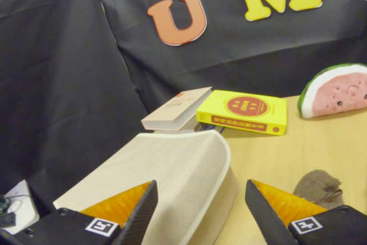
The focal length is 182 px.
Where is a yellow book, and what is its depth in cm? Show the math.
Location: (244, 111)
Edge pixels: (200, 105), (286, 117)
Size in the image = √((286 − 200)² + (117 − 105)²) = 87 px
Real size ≈ 25.6 cm
Depth = focal length × real size / size in the image = 182 × 25.6 / 87 = 53.6 cm
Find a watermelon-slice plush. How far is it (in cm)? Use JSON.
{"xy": [342, 91], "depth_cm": 39.7}
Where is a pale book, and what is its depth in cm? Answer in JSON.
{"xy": [176, 109], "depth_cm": 58.8}
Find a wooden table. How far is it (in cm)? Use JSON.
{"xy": [348, 143], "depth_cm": 31.1}
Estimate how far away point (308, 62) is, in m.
0.684
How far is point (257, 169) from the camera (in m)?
0.356
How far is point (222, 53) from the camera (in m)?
0.829
